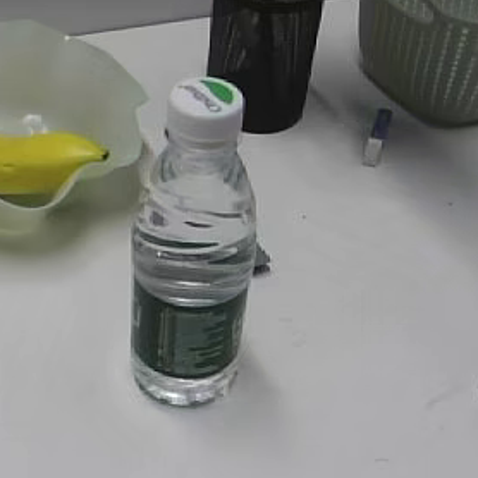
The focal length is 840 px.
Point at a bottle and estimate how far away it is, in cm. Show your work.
Pixel: (193, 236)
Edges: (133, 240), (255, 242)
Size in pixels = sqrt((255 - 133)^2 + (242 - 240)^2) = 122 px
Real size ≈ 5.6 cm
Distance = focal length * real size / size in pixels = 840 * 5.6 / 122 = 38.6 cm
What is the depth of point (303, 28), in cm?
58.5
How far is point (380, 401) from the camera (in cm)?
46.4
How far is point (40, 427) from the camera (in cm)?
43.8
